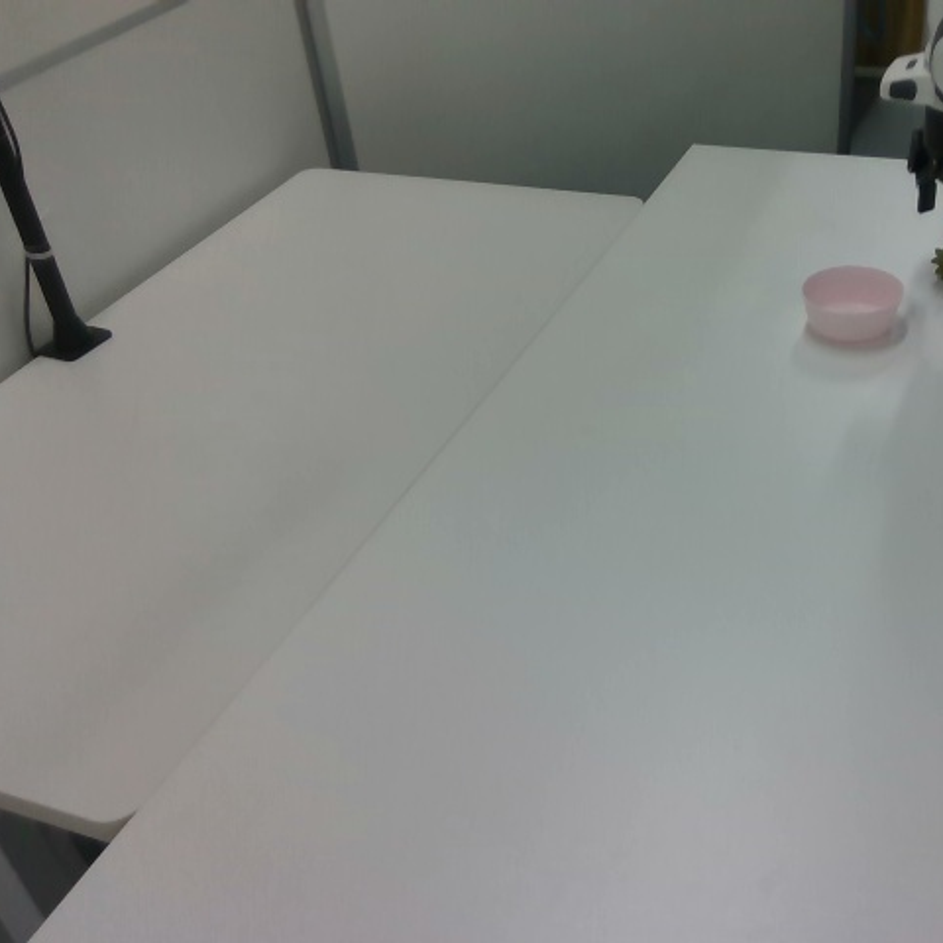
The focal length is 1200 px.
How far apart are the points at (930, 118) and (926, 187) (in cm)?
13.2
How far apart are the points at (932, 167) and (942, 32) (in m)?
0.256
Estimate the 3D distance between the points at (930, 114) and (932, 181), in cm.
13.4
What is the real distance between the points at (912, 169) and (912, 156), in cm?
1.8
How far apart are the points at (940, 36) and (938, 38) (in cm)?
0.3
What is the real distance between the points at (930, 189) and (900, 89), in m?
0.174
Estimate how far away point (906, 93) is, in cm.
134.4
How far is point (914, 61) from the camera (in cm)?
135.4
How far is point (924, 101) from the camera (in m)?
1.337
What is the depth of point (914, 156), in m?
1.466
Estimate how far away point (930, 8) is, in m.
1.278
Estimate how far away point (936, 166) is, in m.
1.418
